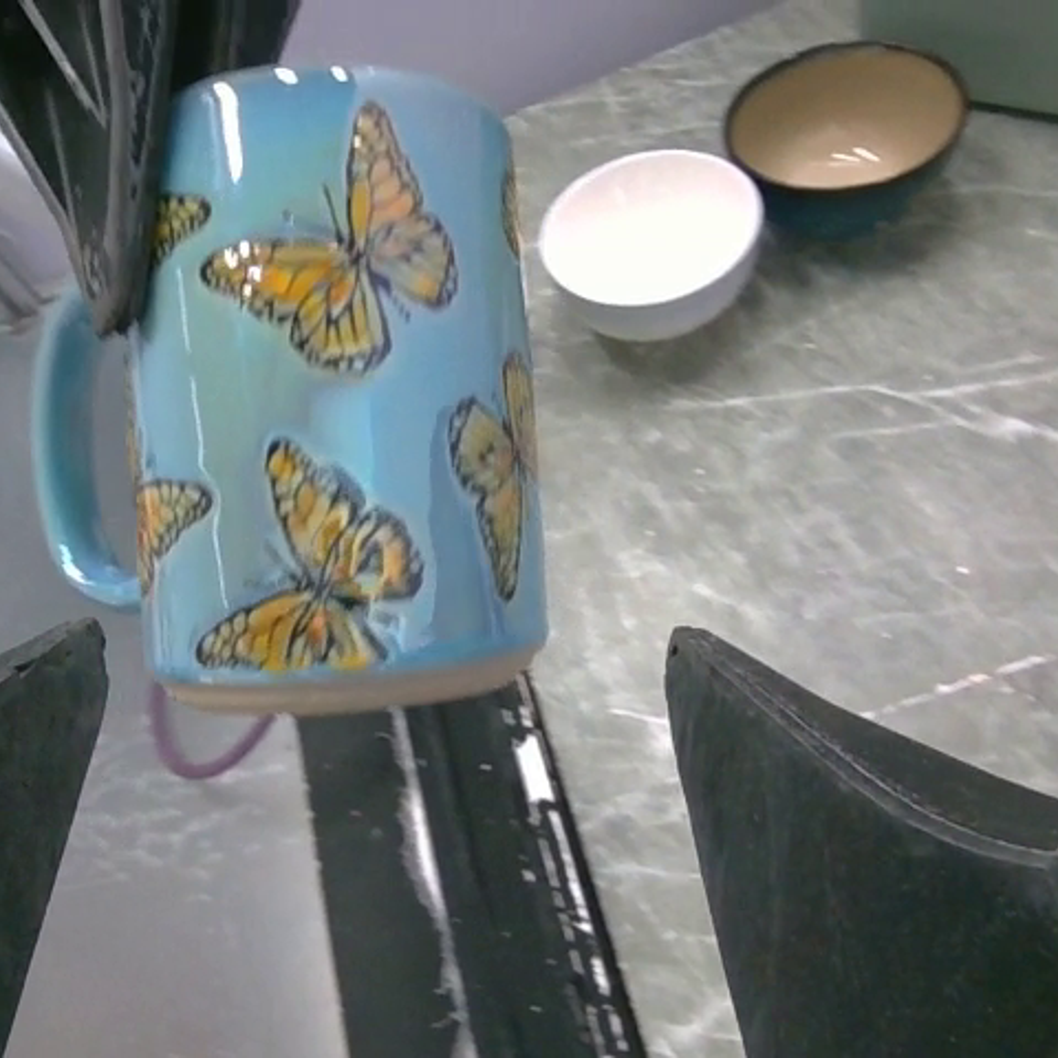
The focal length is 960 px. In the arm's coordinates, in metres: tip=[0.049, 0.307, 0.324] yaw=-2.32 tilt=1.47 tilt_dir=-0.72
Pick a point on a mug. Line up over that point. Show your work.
Mug: pixel (333, 585)
Going straight down, the gripper lands at: (654, 971)
Gap right in the picture ≈ -0.011 m
Gap up in the picture ≈ 0.016 m
Picture right, in the arm's axes = (cos(yaw), sin(yaw)) = (cos(-2.32), sin(-2.32)) = (-0.681, -0.732)
Picture up, in the arm's axes = (-sin(yaw), cos(yaw)) = (0.732, -0.681)
Move = gap right × picture right + gap up × picture up = -0.011 × (-0.681, -0.732) + 0.016 × (0.732, -0.681) = (0.019, -0.003) m
Goal = tip + move = (0.049, 0.307) + (0.019, -0.003) = (0.068, 0.304) m
Length of the move = √(0.019² + (-0.003)²) = 0.019 m
Lined up to begin with (within 0.02 m)? 0.019 < 0.02, so yes
